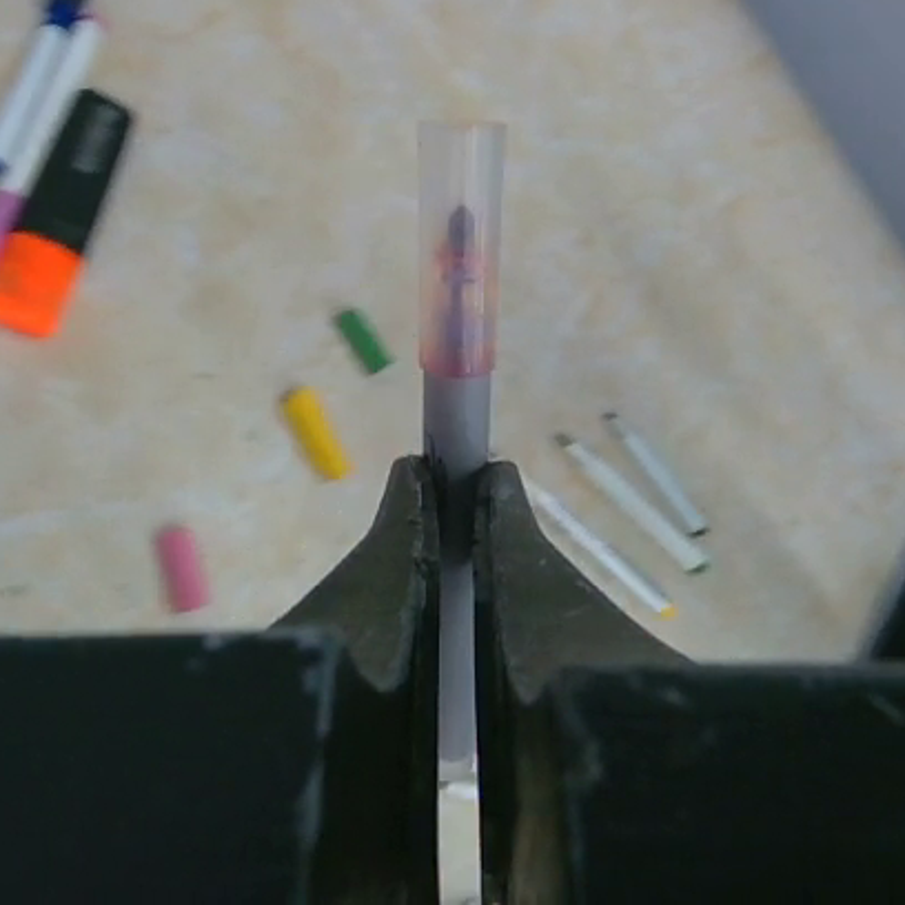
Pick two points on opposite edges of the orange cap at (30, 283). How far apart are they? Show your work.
Actual size ≈ 3.5 cm
Endpoints: (12, 329), (47, 241)
Size in the image = √((47 − 12)² + (329 − 241)²) = 95 px
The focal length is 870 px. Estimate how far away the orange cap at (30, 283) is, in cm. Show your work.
Depth = focal length × actual size ÷ size in the image = 870 × 3.5 ÷ 95 = 32.1 cm
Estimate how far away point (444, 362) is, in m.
0.13
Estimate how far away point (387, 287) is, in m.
0.42
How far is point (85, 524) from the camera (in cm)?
31.7
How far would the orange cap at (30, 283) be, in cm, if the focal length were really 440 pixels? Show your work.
Depth = focal length × actual size ÷ size in the image = 440 × 3.5 ÷ 95 = 16.2 cm
